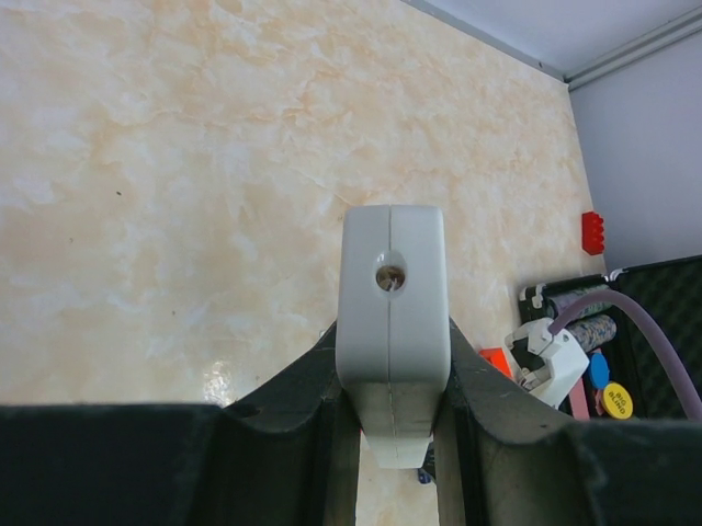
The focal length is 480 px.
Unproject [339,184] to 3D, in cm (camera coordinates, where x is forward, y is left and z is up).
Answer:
(43.1, 0.9, 7.1)

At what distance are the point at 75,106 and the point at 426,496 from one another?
0.408 meters

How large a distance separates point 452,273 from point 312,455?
459 mm

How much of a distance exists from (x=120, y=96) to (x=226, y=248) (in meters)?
0.121

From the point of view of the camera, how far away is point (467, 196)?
55.3 cm

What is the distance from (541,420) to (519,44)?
0.793 metres

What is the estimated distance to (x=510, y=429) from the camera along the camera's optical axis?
0.063 meters

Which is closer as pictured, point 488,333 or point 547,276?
point 488,333

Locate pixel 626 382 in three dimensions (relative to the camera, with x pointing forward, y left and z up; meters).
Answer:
(0.663, -0.408, -0.178)

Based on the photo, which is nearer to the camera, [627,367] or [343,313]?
[343,313]

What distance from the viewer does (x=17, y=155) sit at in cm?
28.6

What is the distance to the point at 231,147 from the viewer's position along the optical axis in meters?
0.372

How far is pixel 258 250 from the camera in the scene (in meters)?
0.369

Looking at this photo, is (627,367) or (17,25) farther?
(627,367)

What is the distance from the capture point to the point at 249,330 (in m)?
0.352

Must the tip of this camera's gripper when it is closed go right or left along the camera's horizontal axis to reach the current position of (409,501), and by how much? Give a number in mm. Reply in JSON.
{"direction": "right", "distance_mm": 38}

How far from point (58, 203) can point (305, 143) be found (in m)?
0.193

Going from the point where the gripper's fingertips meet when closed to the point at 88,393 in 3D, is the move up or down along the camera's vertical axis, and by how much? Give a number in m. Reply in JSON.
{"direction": "down", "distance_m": 0.056}

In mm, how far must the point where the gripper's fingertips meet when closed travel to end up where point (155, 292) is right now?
219

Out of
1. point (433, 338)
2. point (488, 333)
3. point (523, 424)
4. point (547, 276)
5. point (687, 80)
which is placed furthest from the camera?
point (687, 80)

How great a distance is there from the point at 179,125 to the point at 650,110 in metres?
0.777

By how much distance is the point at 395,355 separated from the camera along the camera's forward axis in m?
0.087

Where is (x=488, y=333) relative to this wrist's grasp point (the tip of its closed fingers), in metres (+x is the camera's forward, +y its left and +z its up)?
(0.379, -0.143, -0.061)

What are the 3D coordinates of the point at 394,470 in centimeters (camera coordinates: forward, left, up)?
(40.7, -3.8, -18.0)

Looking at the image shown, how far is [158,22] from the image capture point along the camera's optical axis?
13.97 inches

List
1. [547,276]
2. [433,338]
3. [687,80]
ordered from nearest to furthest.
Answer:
[433,338]
[547,276]
[687,80]

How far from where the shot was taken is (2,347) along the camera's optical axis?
0.265 m
